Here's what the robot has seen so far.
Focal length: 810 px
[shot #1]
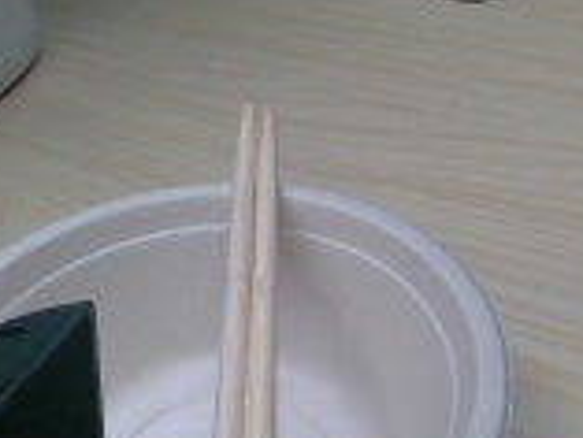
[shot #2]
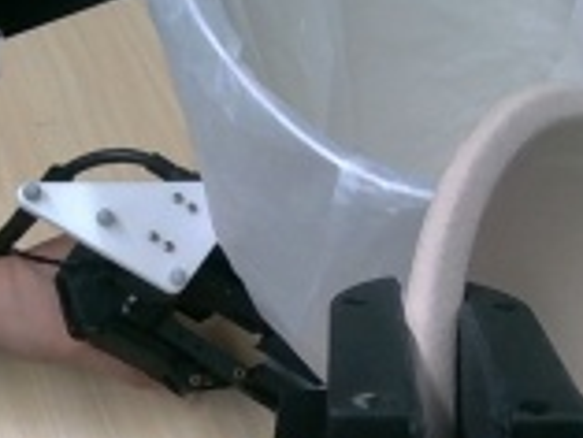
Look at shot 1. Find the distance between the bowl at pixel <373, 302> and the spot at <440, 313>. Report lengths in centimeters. 2.3
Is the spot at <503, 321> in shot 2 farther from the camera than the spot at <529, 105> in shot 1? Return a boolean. False
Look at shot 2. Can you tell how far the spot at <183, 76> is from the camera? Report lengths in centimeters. 25.2
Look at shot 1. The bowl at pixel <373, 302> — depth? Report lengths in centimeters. 20.4
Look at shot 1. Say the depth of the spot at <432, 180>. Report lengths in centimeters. 29.7
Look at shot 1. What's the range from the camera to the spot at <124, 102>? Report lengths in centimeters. 36.1
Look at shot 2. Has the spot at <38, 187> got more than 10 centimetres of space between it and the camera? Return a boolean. True
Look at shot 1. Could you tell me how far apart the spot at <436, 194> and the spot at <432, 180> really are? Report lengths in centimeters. 1.0
